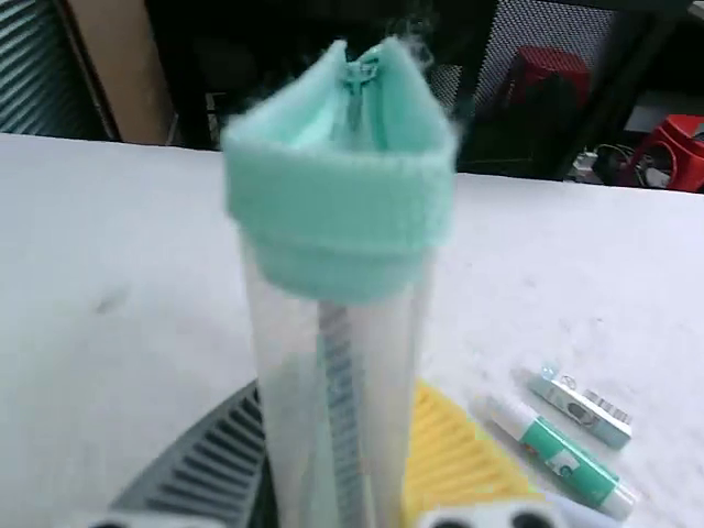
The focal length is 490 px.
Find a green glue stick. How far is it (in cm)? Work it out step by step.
Position in the image: (600, 488)
Opposite edges: (549, 467), (570, 440)
Span in the image = sqrt((570 - 549)^2 + (467 - 440)^2) = 34 px
True span: about 2.0 cm
Depth = focal length * true span / span in the image = 490 * 2.0 / 34 = 28.8 cm
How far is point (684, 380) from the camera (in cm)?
35.9
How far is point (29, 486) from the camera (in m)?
0.262
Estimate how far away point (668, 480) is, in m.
0.300
